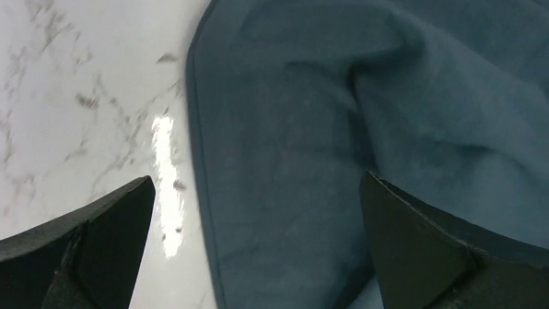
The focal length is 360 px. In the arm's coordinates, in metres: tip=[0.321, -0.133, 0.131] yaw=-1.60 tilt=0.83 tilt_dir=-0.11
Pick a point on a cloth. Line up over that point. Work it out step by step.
Cloth: at (349, 54)
Going straight down, the gripper lands at: (244, 156)
Offset right in the image ≈ 0.069 m
Offset up in the image ≈ 0.069 m
Image right, in the arm's axes = (cos(yaw), sin(yaw)) = (cos(-1.60), sin(-1.60)) = (-0.029, -1.000)
Image up, in the arm's axes = (-sin(yaw), cos(yaw)) = (1.000, -0.029)
Move = offset right × image right + offset up × image up = 0.069 × (-0.029, -1.000) + 0.069 × (1.000, -0.029) = (0.067, -0.071) m
Target = tip + move = (0.321, -0.133) + (0.067, -0.071) = (0.388, -0.204) m
Distance to move = √(0.067² + (-0.071)²) = 0.098 m
Lined up already (within 0.02 m)? 0.098 ≥ 0.02, so no
